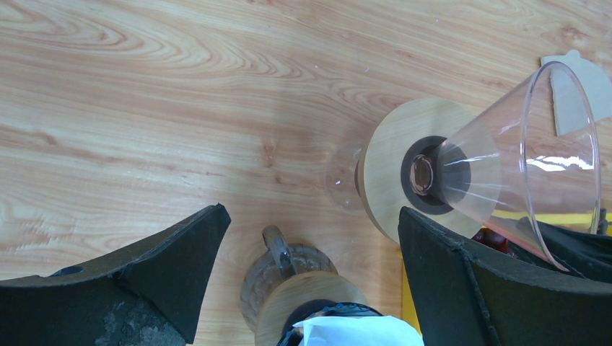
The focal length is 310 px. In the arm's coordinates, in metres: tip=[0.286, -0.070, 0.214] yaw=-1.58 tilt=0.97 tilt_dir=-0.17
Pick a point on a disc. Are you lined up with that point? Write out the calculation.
Disc: pixel (428, 117)
Spot straight below the gripper: (265, 202)
Error right in the image ≈ 0.106 m
Error up in the image ≈ 0.069 m
Image right, in the arm's axes = (cos(yaw), sin(yaw)) = (cos(-1.58), sin(-1.58)) = (-0.009, -1.000)
Image up, in the arm's axes = (-sin(yaw), cos(yaw)) = (1.000, -0.009)
Move = error right × image right + error up × image up = 0.106 × (-0.009, -1.000) + 0.069 × (1.000, -0.009) = (0.068, -0.107) m
Goal = tip + move = (0.286, -0.070) + (0.068, -0.107) = (0.354, -0.177) m
Length of the move = √(0.068² + (-0.107)²) = 0.127 m
Lined up (within 0.02 m)? 0.127 ≥ 0.02, so no
